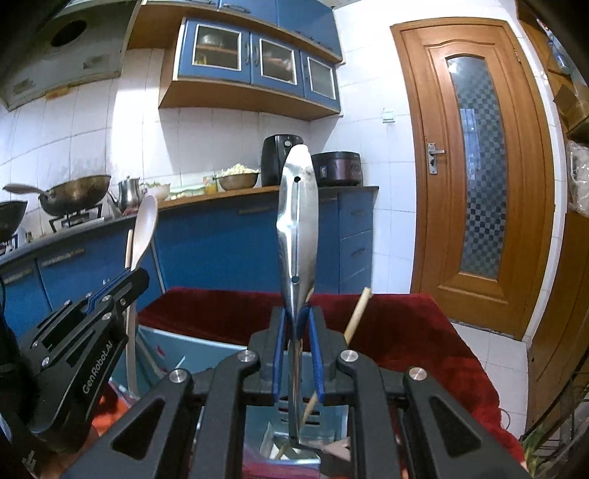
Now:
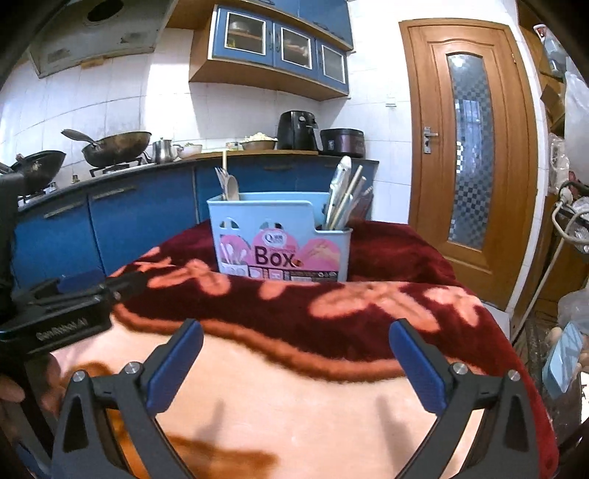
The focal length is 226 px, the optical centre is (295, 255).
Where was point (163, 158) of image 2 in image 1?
[130, 201]
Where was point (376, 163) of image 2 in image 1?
[376, 189]
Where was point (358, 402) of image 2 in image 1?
out of view
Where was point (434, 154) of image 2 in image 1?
[441, 174]
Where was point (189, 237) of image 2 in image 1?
hidden
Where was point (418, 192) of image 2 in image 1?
[424, 219]
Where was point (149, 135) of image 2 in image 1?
[107, 178]
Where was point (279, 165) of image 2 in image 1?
[260, 206]
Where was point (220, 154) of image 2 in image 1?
[180, 201]
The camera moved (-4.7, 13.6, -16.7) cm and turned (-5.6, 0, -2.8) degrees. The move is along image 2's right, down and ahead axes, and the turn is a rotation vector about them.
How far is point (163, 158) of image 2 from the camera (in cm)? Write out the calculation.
Same point in image 1: (130, 201)
Lens distortion: too large to triangulate
Depth ≈ 89.9 cm
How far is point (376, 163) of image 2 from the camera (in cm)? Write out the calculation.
Same point in image 1: (376, 189)
Lens distortion: too large to triangulate
Depth ≈ 141.7 cm
